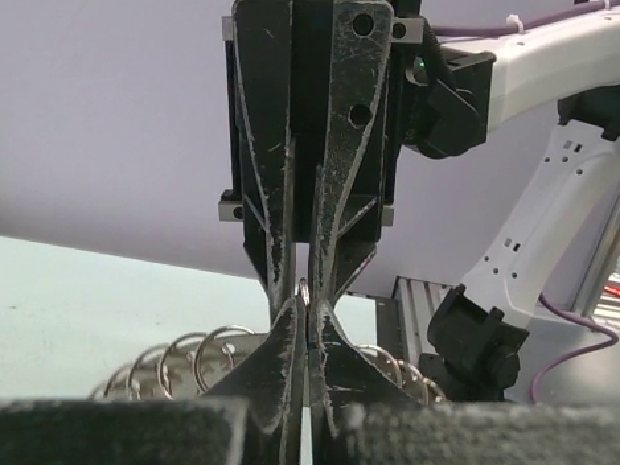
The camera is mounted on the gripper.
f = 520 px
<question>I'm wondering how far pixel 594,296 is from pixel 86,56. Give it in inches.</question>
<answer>About 34.3 inches.</answer>
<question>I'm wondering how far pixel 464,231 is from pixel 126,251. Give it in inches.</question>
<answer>About 22.4 inches.</answer>
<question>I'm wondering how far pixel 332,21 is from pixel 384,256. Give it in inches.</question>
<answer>About 26.9 inches.</answer>
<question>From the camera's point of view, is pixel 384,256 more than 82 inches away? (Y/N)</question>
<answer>N.</answer>
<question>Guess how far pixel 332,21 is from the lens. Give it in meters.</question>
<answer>About 0.197 meters.</answer>
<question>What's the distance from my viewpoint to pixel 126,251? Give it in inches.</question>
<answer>About 34.9 inches.</answer>
